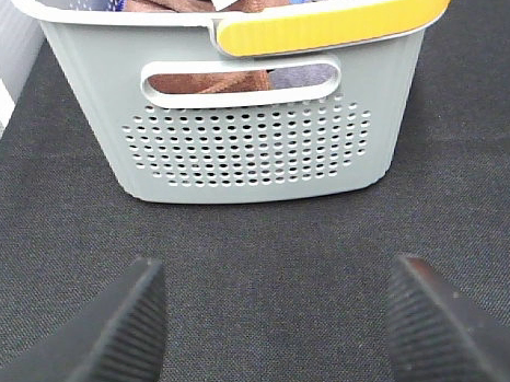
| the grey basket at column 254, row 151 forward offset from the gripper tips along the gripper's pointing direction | 25.8 cm |
